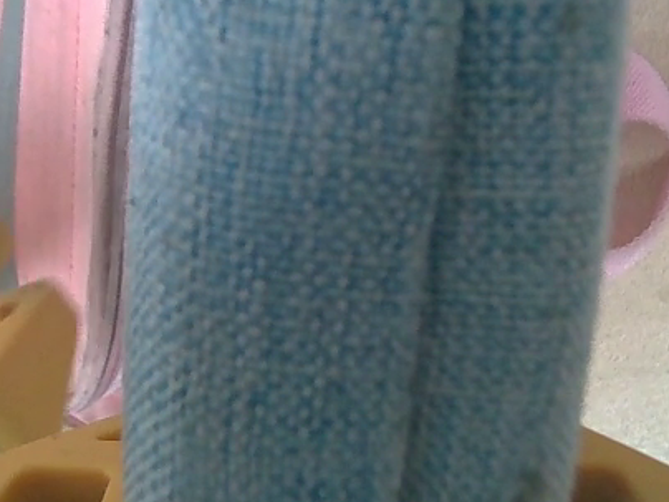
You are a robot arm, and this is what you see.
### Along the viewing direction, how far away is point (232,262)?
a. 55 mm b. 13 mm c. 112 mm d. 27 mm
a

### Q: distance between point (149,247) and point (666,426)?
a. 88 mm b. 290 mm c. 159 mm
c

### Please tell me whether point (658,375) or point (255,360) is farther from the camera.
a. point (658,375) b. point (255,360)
a

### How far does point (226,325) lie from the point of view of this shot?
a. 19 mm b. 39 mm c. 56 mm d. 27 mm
c

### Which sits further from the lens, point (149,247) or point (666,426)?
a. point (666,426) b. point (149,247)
a

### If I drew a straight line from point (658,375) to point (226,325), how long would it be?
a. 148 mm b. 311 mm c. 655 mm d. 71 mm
a

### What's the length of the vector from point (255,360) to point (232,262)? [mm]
9 mm

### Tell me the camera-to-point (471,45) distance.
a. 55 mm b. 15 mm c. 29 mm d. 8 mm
a

